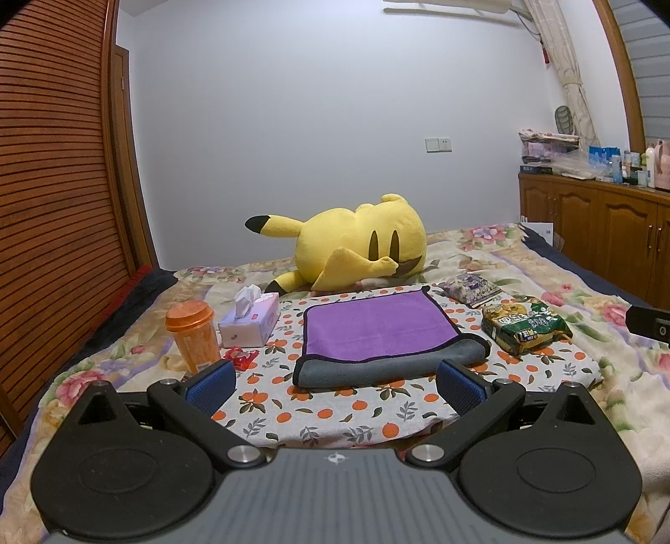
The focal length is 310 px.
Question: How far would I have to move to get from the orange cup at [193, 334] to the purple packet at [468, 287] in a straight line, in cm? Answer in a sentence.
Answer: I'd say 58.5 centimeters.

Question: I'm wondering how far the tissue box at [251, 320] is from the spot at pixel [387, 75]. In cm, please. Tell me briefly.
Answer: Best guess: 182.4 centimeters.

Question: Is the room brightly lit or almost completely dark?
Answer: Brightly lit

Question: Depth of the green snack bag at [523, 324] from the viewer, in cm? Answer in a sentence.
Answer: Its depth is about 47.4 centimeters.

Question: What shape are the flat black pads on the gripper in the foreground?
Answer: Round, like discs

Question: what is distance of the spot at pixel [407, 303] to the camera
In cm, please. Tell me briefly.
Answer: 70.7 centimeters or so.

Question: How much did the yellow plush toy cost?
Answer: The photo can't show what the plush toy cost.

